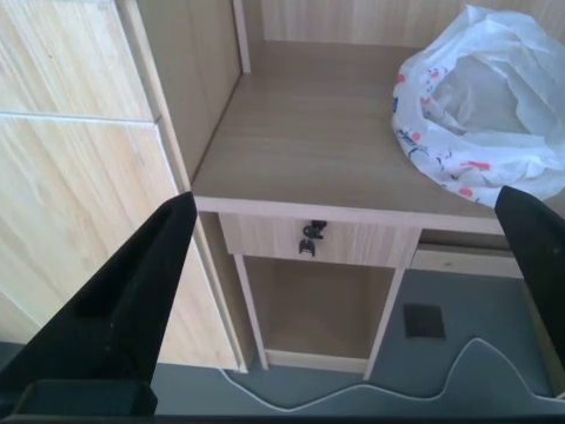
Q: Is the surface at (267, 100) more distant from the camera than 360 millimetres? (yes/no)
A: yes
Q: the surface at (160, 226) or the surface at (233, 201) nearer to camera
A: the surface at (160, 226)
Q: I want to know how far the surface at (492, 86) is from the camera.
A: 623 millimetres
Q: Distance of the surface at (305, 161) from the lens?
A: 552 millimetres
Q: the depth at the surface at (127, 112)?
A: 433 millimetres
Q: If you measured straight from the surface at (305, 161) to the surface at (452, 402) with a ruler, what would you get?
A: 778 millimetres
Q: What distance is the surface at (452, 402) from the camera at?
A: 934 millimetres
